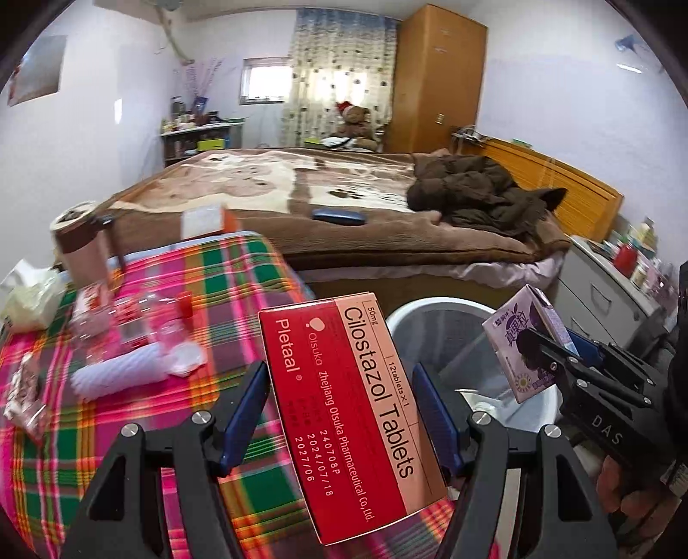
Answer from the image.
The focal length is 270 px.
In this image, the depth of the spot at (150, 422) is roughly 173 millimeters.
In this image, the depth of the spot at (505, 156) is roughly 1269 millimeters.
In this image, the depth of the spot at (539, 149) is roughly 1022 millimeters.
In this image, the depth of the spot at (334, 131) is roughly 2191 millimeters.
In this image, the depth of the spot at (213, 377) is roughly 224 millimeters.
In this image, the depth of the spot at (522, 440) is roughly 64 millimeters.
